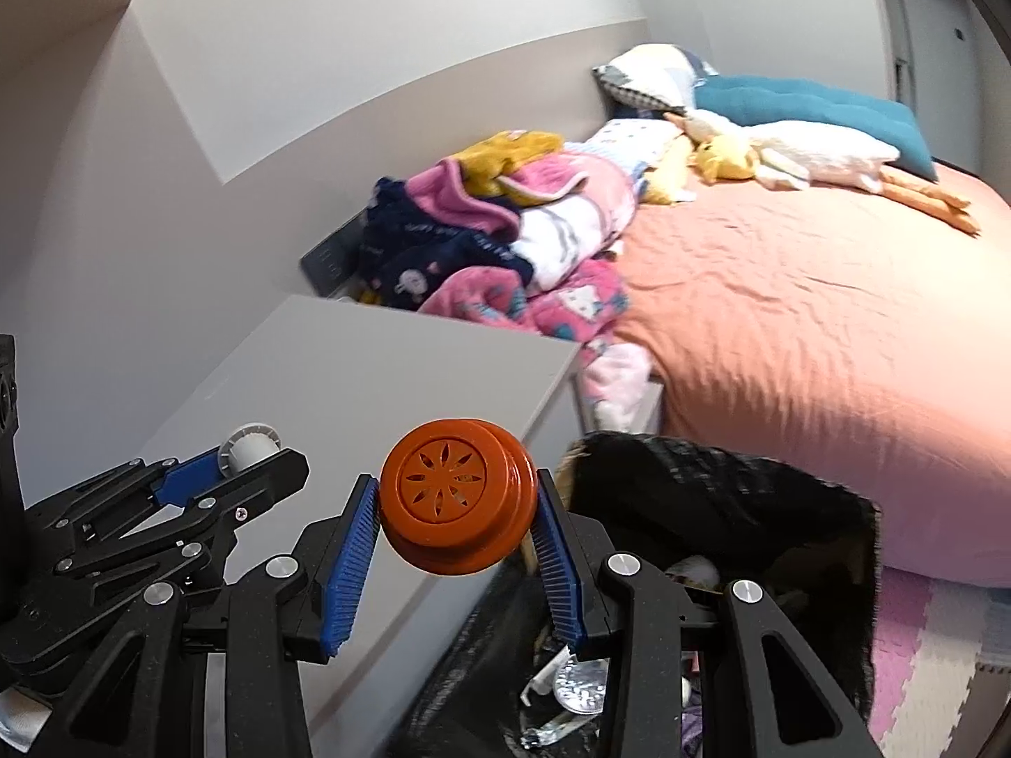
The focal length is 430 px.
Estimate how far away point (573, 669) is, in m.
0.383
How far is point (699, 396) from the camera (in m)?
0.642
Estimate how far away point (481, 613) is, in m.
0.316
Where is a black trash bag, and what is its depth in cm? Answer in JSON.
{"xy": [765, 520], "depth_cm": 30.0}
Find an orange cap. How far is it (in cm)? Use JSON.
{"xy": [459, 483], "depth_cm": 10.4}
